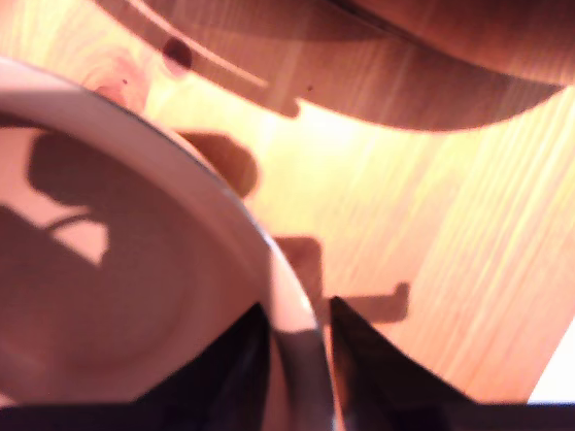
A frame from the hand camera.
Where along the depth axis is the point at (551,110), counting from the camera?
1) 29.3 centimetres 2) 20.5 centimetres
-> 2) 20.5 centimetres
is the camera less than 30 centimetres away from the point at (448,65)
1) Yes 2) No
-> 1) Yes
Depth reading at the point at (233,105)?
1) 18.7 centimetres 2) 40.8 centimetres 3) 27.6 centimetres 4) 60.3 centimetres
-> 1) 18.7 centimetres
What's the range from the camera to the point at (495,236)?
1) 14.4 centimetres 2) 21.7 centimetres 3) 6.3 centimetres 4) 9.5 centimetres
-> 2) 21.7 centimetres
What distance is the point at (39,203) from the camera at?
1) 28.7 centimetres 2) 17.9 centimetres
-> 2) 17.9 centimetres
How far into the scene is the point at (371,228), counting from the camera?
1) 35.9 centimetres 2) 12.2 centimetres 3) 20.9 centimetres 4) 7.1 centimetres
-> 3) 20.9 centimetres
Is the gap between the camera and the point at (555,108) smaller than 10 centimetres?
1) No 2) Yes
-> 1) No
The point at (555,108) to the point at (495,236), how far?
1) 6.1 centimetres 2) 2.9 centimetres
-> 1) 6.1 centimetres
